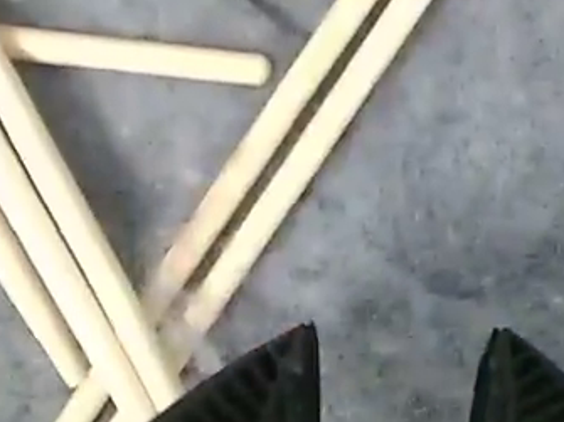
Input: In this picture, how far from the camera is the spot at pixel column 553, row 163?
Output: ~137 millimeters
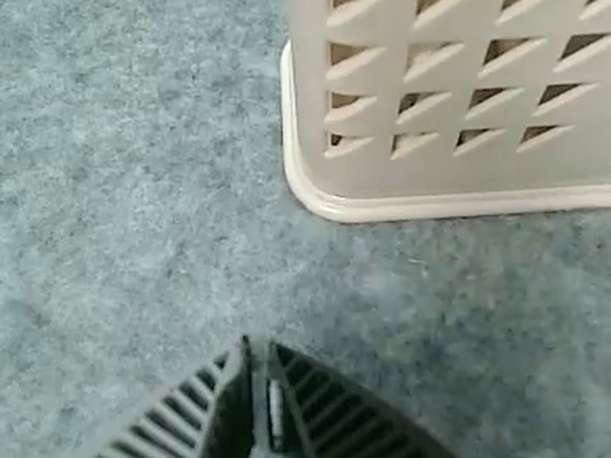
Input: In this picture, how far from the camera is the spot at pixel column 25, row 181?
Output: ~183 millimeters
